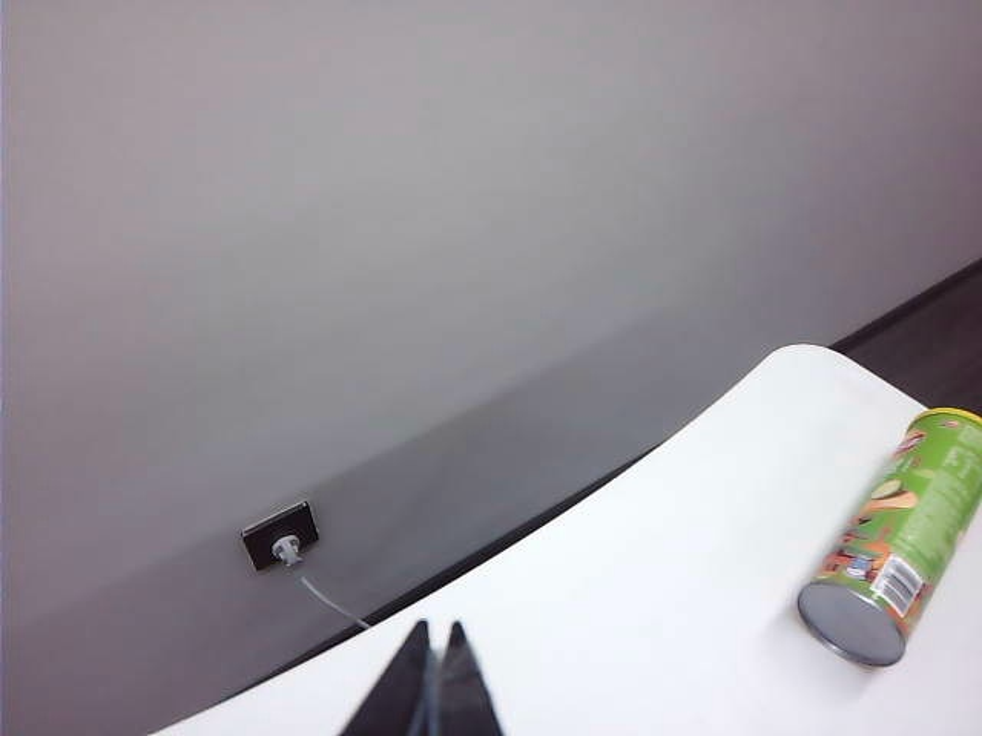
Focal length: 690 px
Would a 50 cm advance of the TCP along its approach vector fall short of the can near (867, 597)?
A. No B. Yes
A

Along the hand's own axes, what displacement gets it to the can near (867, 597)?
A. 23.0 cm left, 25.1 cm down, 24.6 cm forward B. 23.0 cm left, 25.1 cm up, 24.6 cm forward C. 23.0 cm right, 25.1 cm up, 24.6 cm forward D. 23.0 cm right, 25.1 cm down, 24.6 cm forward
D

